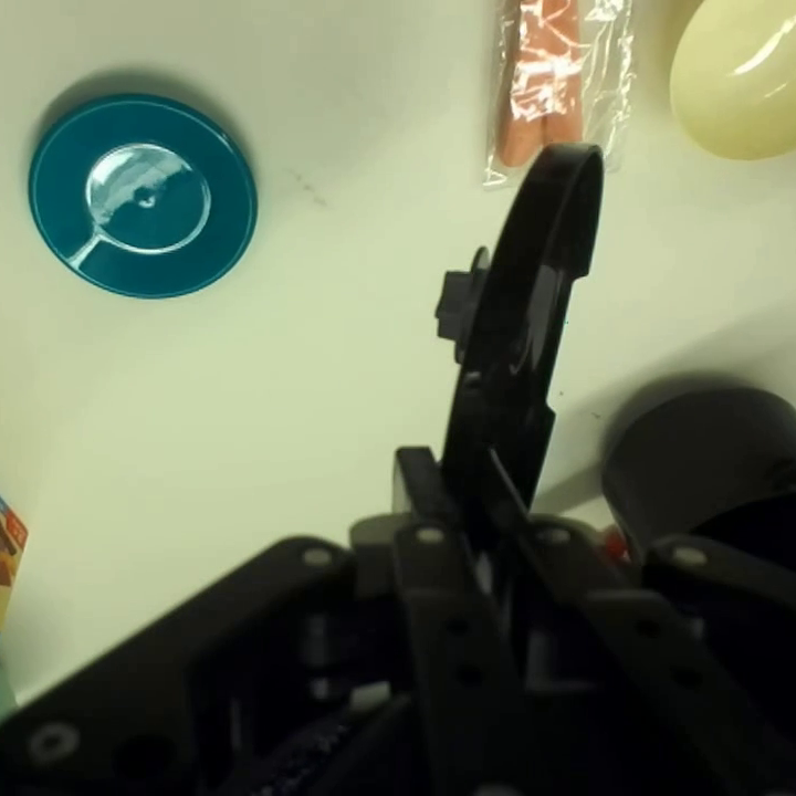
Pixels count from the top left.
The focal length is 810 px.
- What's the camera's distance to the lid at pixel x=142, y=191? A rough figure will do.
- It's about 0.36 metres away.
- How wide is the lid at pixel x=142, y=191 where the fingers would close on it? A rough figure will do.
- 0.10 metres or so.
